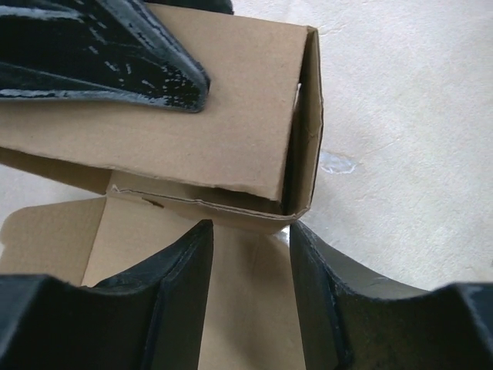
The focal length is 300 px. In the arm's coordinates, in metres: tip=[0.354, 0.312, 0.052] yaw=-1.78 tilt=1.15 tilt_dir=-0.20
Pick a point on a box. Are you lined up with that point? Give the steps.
Box: pixel (233, 163)
Where the gripper would land if it went straight down: (249, 226)
Offset right in the image ~ -0.003 m
Offset up in the image ~ 0.009 m
Image right, in the arm's axes = (cos(yaw), sin(yaw)) = (cos(-1.78), sin(-1.78)) = (-0.208, -0.978)
Image up, in the arm's axes = (-sin(yaw), cos(yaw)) = (0.978, -0.208)
Move = offset right * image right + offset up * image up = -0.003 * (-0.208, -0.978) + 0.009 * (0.978, -0.208) = (0.009, 0.001) m
New position = tip + move = (0.354, 0.312) + (0.009, 0.001) = (0.363, 0.313) m
Length of the move = sqrt(0.009**2 + 0.001**2) = 0.009 m
Lined up (within 0.02 m)? 0.009 < 0.02, so yes
